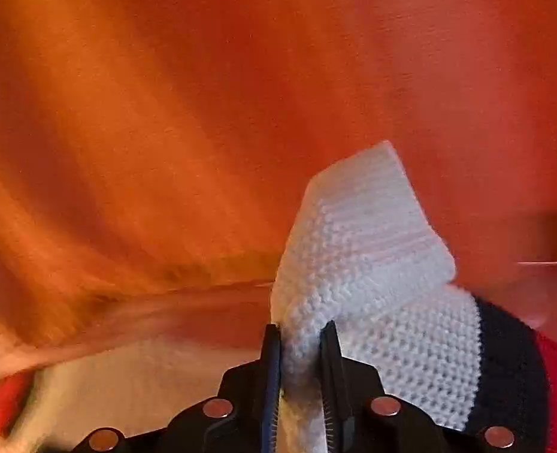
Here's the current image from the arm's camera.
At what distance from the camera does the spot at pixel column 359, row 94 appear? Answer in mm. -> The spot at pixel column 359, row 94 sits about 228 millimeters away.
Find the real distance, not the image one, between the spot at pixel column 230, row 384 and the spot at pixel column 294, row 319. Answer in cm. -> Around 3.2 centimeters.
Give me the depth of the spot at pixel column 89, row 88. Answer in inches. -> About 10.4 inches from the camera.
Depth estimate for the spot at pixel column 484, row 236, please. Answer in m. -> It's 0.259 meters away.
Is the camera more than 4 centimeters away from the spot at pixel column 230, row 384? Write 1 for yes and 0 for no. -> 1
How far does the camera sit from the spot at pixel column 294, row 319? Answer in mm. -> It's 115 millimeters away.
